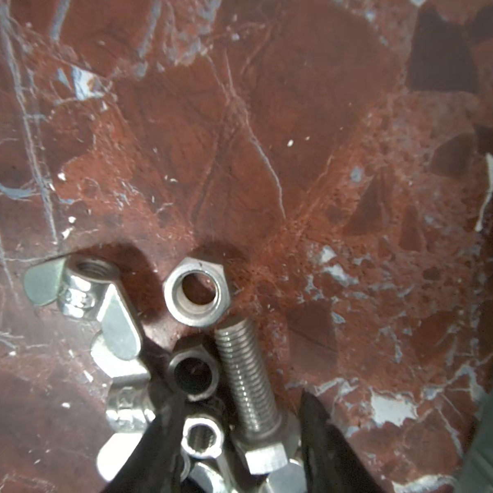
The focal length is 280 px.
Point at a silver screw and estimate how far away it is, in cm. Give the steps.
Pixel: (241, 362)
Edges: (230, 323), (265, 434)
Apparent size = √((265 - 230)² + (434 - 323)²) = 116 px
Actual size ≈ 4.0 cm
Distance from the camera = focal length · actual size / apparent size = 280 · 4.0 / 116 = 9.7 cm
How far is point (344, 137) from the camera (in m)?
0.10
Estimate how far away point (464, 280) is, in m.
0.11
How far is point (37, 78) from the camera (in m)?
0.10
